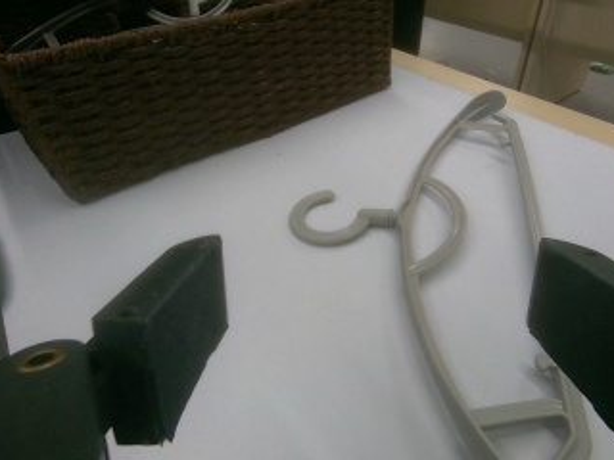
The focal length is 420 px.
the spot at pixel (288,184)–the basket wall at (202,87) distance	0.12 m
lens-to-basket wall at (202,87) distance	0.38 m
the spot at pixel (288,184) camera range	0.37 m
the spot at pixel (526,234) distance from viewpoint	0.30 m
the spot at pixel (35,171) depth estimate	0.42 m
the spot at pixel (217,428) distance from viewpoint	0.21 m
camera range to the spot at pixel (263,20)	0.38 m
farther item, the spot at pixel (187,108) vs the spot at pixel (319,321)	The spot at pixel (187,108)
